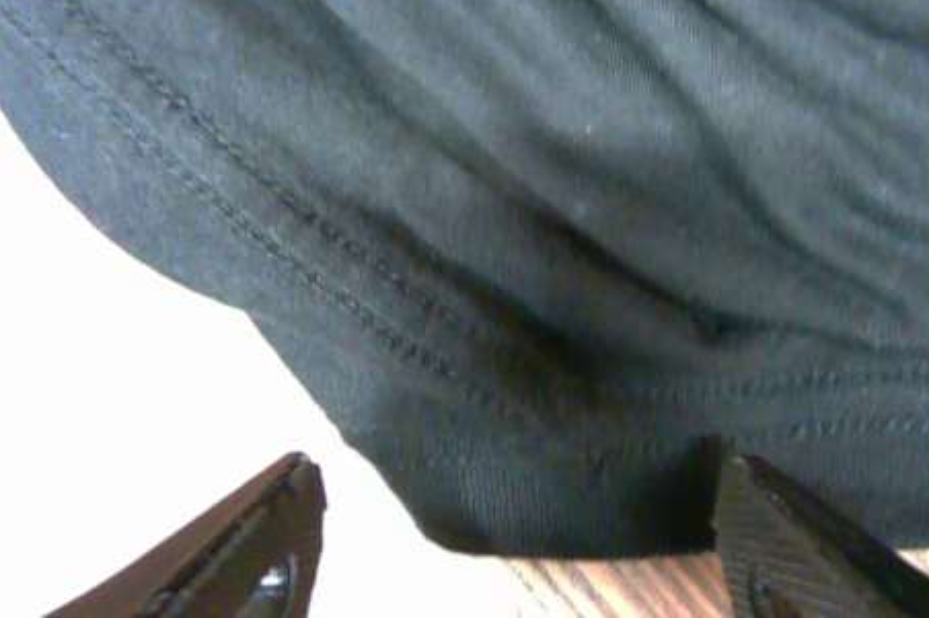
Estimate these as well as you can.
[request] Self-check: in my camera frame, up or down to aim at the dark fabric located at (658, 169)?
[reply] up
[request] Is the dark fabric located at (658, 169) to the gripper's left or to its right?
[reply] right
[request] distance camera the dark fabric located at (658, 169)
Measure in cm. Just the number.
[reply] 10.8
